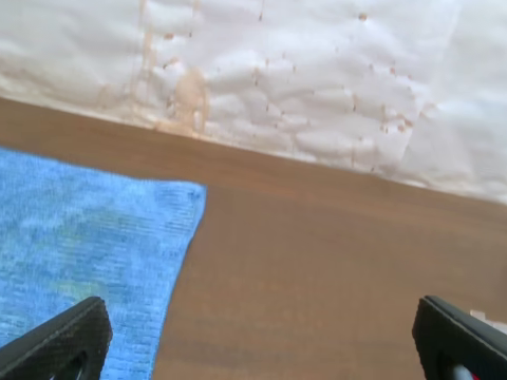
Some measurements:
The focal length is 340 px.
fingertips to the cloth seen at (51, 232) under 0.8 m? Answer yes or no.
Yes.
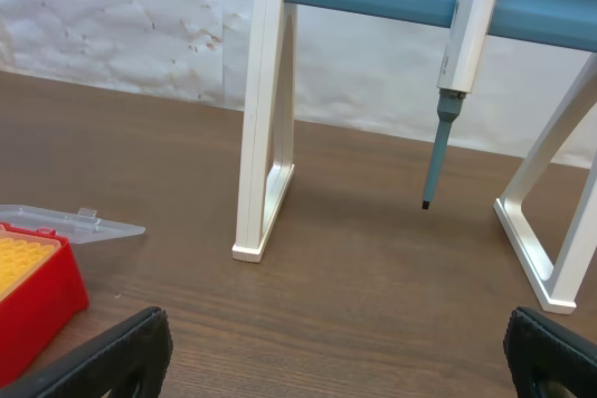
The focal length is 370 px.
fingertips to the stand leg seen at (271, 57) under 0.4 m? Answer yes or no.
Yes.
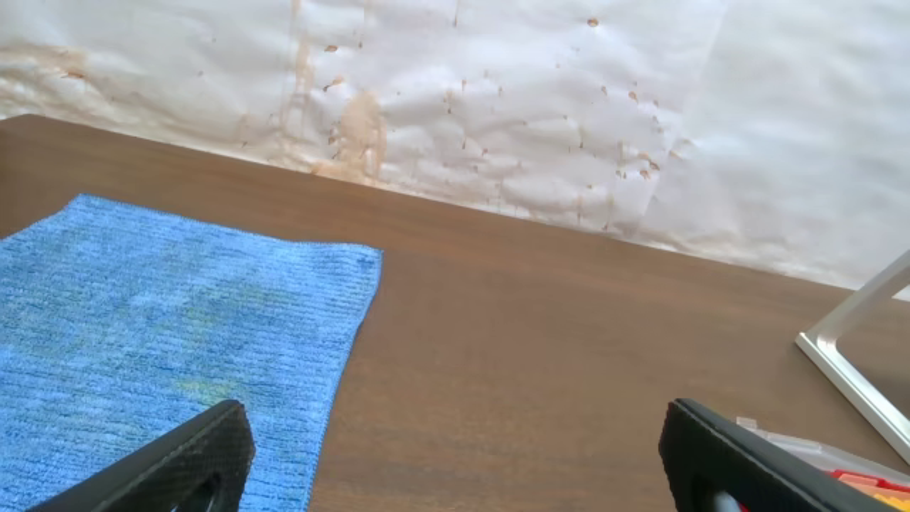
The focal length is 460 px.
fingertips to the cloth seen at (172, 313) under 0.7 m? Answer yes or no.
Yes.
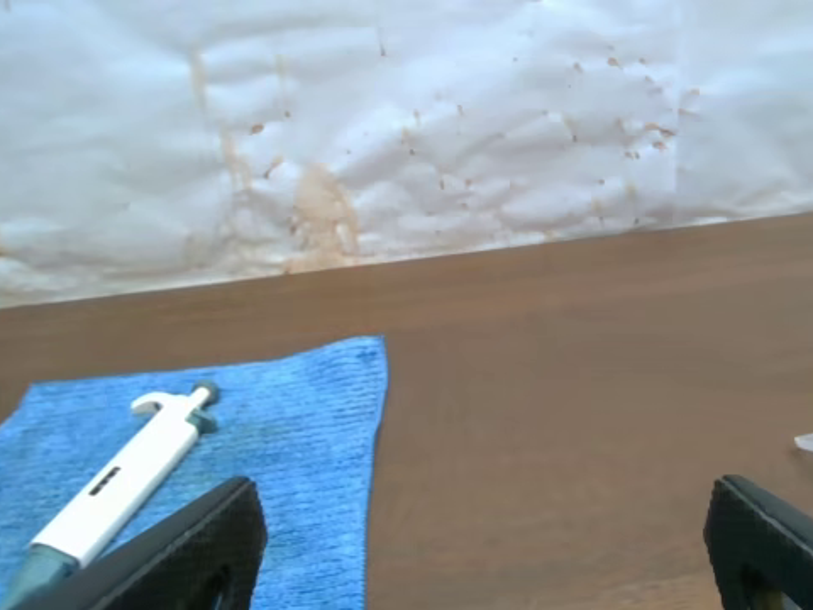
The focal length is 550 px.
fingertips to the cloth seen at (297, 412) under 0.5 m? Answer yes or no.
Yes.
